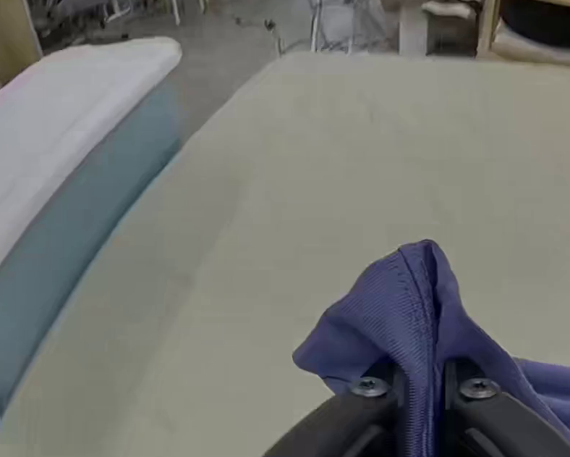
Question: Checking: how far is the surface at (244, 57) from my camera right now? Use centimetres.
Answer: 234.7 cm

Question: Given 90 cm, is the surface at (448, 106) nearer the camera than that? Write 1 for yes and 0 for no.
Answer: 1

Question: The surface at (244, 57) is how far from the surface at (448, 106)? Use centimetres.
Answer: 193.0 cm

